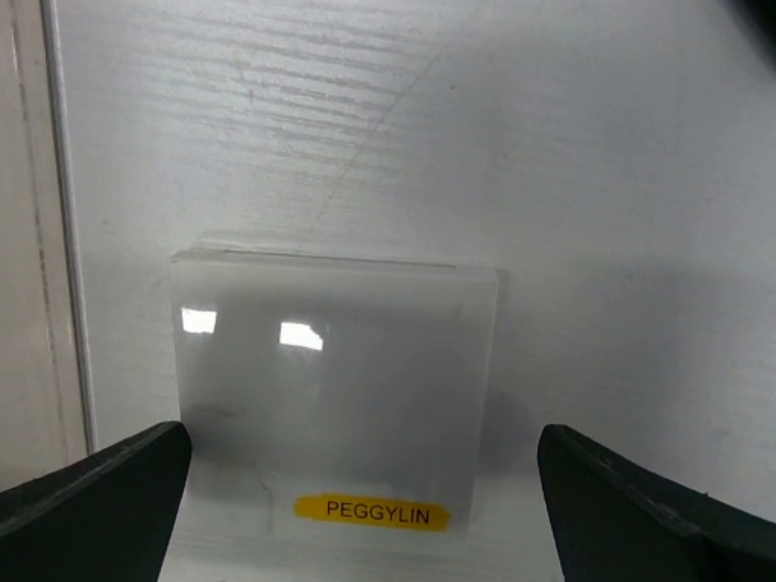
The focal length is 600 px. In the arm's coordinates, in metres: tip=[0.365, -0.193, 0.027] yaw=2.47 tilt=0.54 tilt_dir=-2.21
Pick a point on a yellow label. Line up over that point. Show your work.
Yellow label: pixel (368, 512)
Spot straight below the gripper: (364, 426)
Gap right in the picture ≈ 0.001 m
Gap up in the picture ≈ -0.024 m
Picture right, in the arm's axes = (cos(yaw), sin(yaw)) = (cos(2.47), sin(2.47)) = (-0.783, 0.622)
Picture up, in the arm's axes = (-sin(yaw), cos(yaw)) = (-0.622, -0.783)
Move = gap right × picture right + gap up × picture up = 0.001 × (-0.783, 0.622) + (-0.024) × (-0.622, -0.783) = (0.014, 0.019) m
Goal = tip + move = (0.365, -0.193) + (0.014, 0.019) = (0.379, -0.174) m
Length of the move = √(0.014² + 0.019²) = 0.024 m
Lined up already (within 0.02 m)? 0.024 ≥ 0.02, so no
